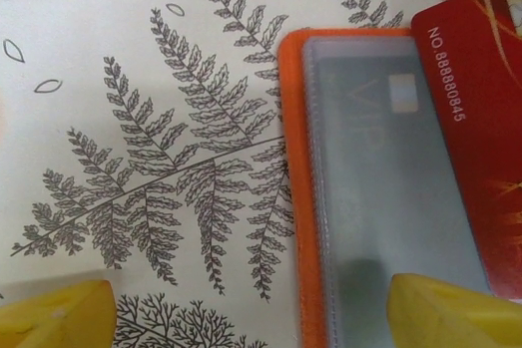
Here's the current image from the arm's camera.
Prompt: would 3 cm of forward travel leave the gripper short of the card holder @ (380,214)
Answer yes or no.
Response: No

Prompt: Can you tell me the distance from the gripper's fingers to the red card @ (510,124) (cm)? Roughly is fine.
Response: About 8 cm from the red card @ (510,124).

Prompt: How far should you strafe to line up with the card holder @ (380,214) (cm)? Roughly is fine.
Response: 4 cm to the right, roughly.

